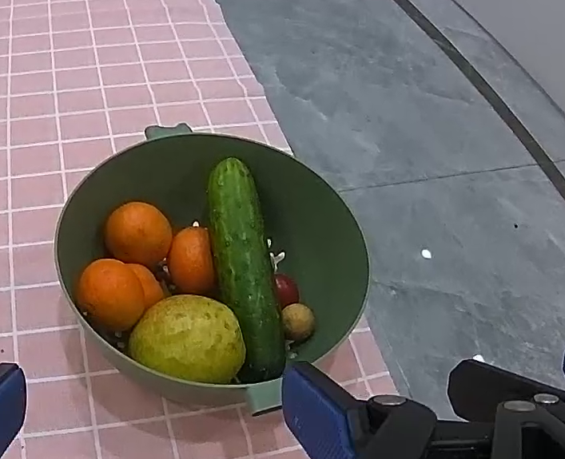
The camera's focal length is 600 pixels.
Query: How far back from the lens is the spot at pixel x=37, y=437?
Result: Depth: 0.34 m.
Query: From this vantage point, how far off is the spot at pixel x=20, y=310?
Result: The depth is 0.39 m.
Query: Farther one, the spot at pixel x=410, y=249 or the spot at pixel x=563, y=453?
Result: It would be the spot at pixel x=410, y=249.
Query: If I drew a straight line from the spot at pixel x=37, y=437 to the spot at pixel x=410, y=249, how long would it be?
Result: Looks like 0.84 m.
